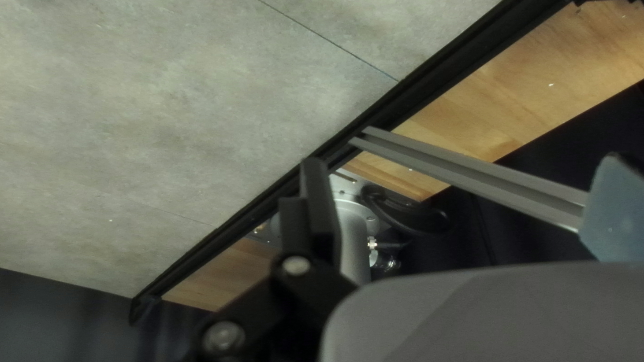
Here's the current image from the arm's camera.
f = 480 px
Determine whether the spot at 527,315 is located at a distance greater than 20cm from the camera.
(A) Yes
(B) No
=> (B) No
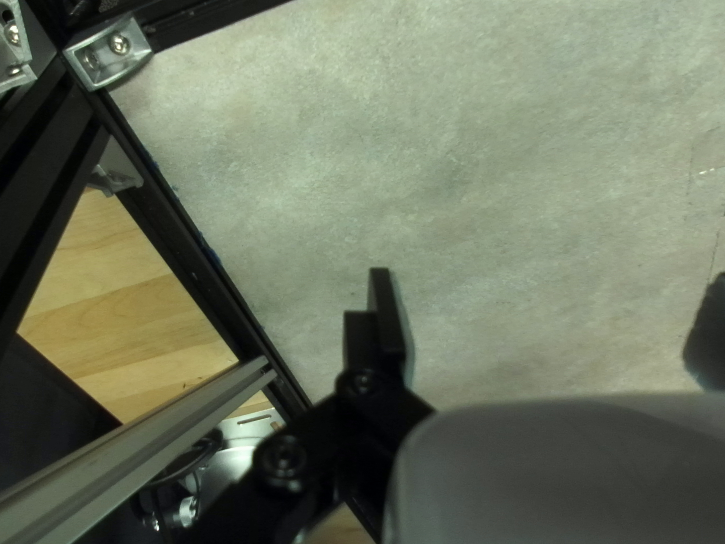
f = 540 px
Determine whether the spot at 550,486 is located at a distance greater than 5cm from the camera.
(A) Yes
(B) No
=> (A) Yes
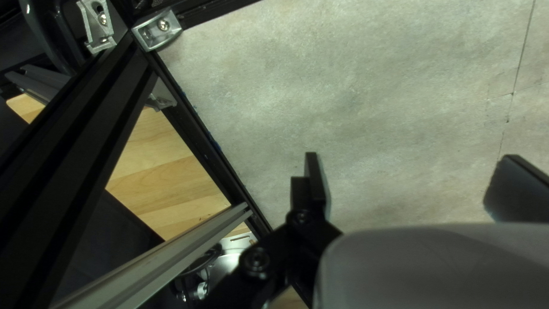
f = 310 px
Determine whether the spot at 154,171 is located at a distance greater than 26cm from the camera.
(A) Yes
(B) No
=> (A) Yes
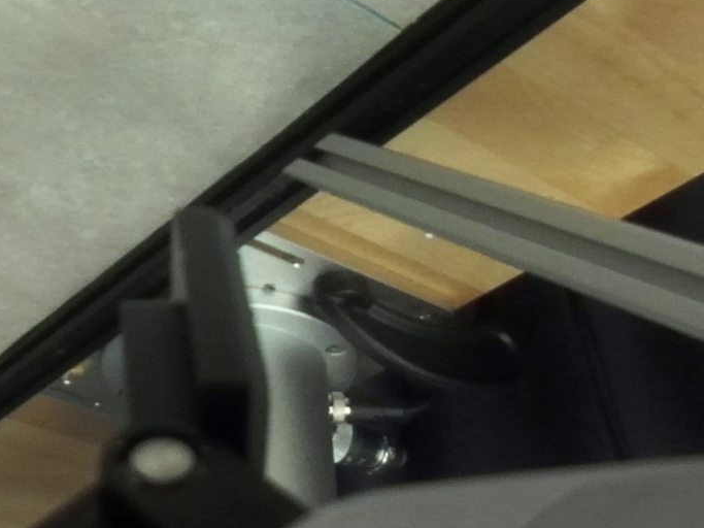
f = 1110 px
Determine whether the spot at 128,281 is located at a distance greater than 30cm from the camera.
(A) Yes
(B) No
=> (A) Yes
